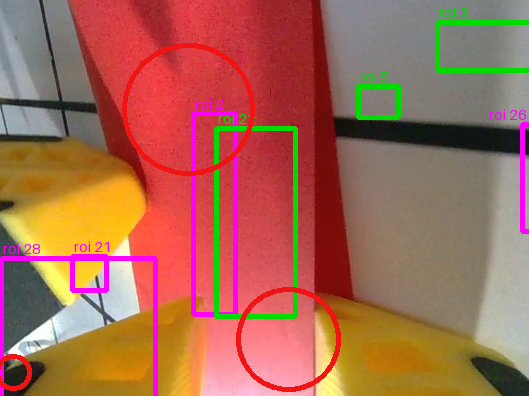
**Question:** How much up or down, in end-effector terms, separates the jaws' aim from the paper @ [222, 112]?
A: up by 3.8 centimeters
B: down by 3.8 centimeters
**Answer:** A

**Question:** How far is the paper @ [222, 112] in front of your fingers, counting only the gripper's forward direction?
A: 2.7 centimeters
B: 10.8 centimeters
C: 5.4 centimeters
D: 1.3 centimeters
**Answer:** A

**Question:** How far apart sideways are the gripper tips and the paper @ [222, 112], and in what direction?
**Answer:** left by 0.7 centimeters

